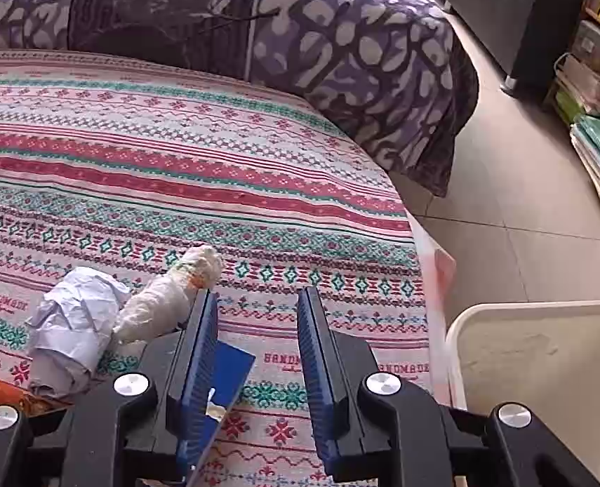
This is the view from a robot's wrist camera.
* **farther-by pixel x=290, y=108 vs pixel x=217, y=191 (m):** 0.112
* **pixel x=64, y=188 vs pixel x=315, y=321 farther:** pixel x=64, y=188
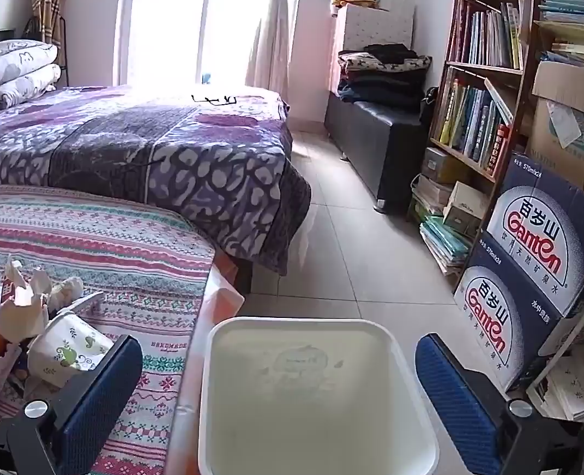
* **farther-by pixel x=281, y=0 vs pixel x=196, y=247 (m):** 1.553
* **pixel x=445, y=238 vs pixel x=226, y=52 farther:** pixel x=226, y=52
